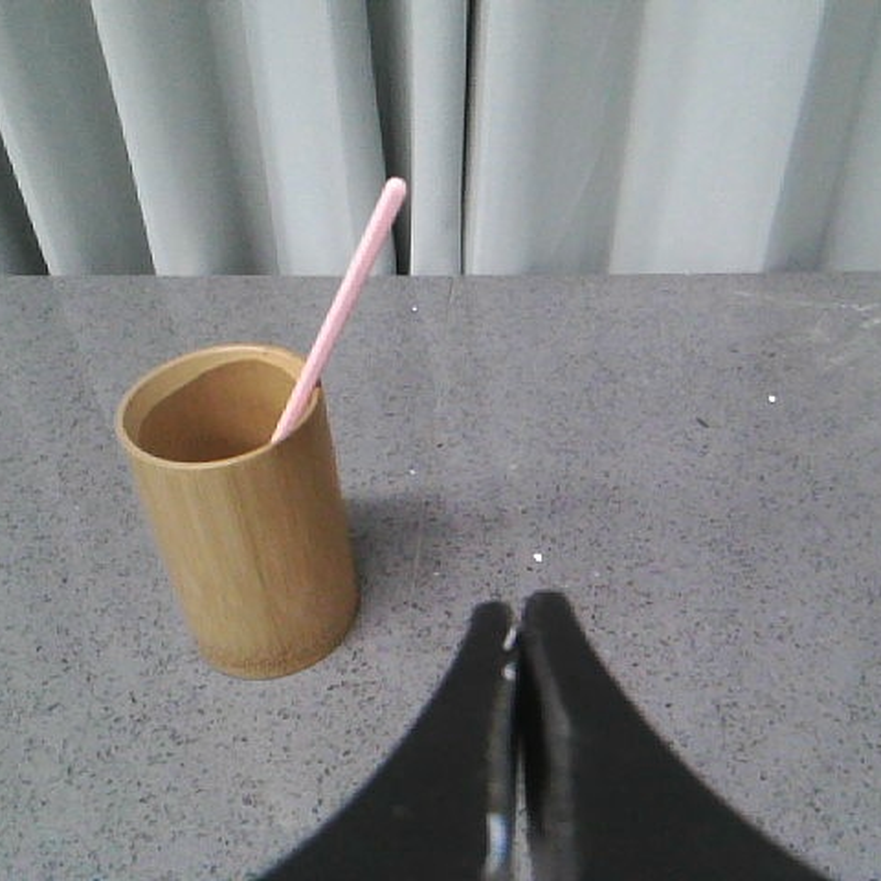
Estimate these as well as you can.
**So is the pale pink chopstick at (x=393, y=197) left of the fingers, or right of them? Format: JSON**
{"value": "left"}

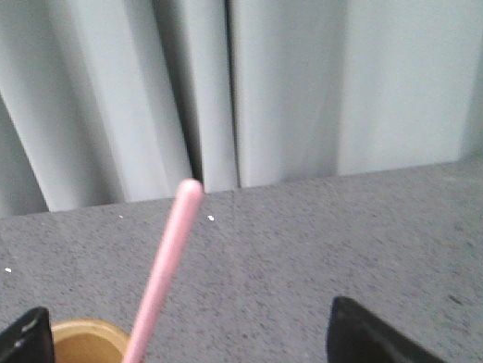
**So is the cup left of the fingers, or right of them? Format: JSON**
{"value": "left"}

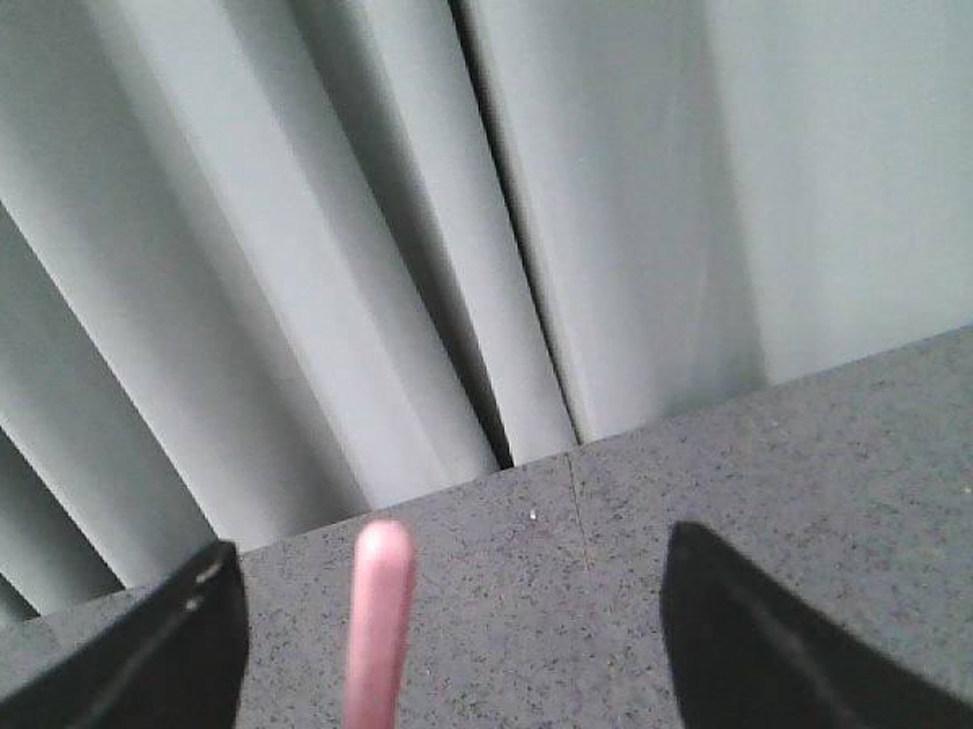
**So is the pale pink chopstick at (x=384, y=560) left of the fingers, or right of them? Format: JSON**
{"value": "left"}

